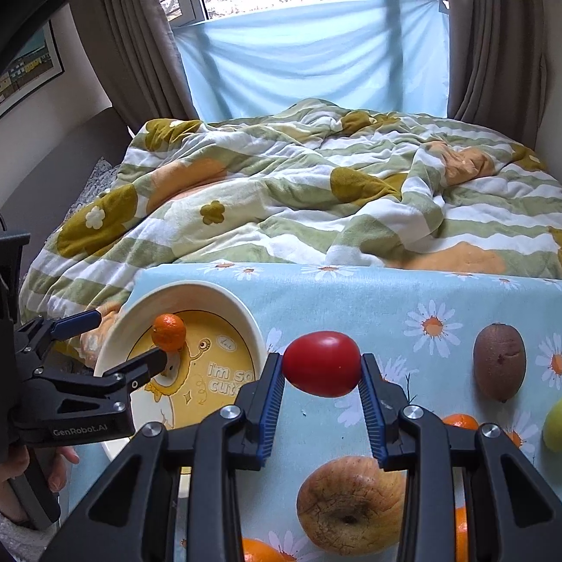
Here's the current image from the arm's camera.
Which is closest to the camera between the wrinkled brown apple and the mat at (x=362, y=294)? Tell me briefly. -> Should be the wrinkled brown apple.
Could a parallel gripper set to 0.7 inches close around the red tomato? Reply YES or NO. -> NO
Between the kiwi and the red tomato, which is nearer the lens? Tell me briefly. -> The red tomato is the nearer one.
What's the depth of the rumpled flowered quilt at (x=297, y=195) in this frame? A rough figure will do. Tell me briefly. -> About 24 inches from the camera.
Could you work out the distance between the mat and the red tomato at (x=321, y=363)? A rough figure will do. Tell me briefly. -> Around 6 inches.
